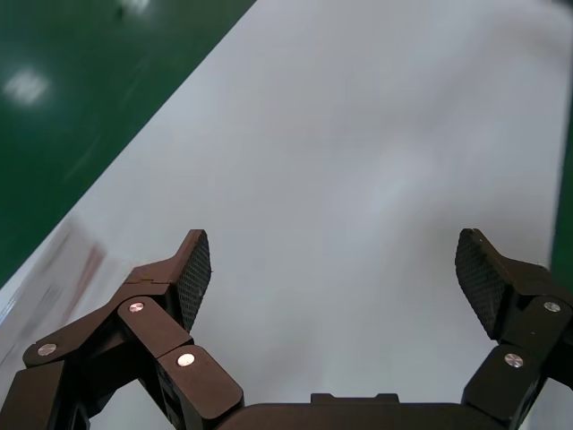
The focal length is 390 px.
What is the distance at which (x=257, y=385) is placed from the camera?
0.396 meters

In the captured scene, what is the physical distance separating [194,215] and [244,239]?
0.065m

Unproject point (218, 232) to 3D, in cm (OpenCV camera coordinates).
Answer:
(-7.7, 2.0, 45.5)

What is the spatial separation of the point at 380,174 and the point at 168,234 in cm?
28.6

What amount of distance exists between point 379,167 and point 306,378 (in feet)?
0.943

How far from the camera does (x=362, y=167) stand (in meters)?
0.527

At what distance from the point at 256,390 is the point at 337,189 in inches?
10.22

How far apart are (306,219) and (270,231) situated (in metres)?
0.049

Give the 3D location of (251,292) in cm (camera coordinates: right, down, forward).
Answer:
(-3.9, 8.6, 43.3)

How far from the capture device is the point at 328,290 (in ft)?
1.482

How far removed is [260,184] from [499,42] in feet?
1.614

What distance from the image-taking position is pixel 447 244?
1.662ft

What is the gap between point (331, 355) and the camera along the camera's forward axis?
0.422 m

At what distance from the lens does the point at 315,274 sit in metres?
0.457

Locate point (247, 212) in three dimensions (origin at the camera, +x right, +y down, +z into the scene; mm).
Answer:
(-46, -3, 473)

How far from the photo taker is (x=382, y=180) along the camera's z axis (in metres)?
0.527

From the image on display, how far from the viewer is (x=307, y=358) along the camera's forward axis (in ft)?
1.364

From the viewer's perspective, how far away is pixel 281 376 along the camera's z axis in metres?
0.404
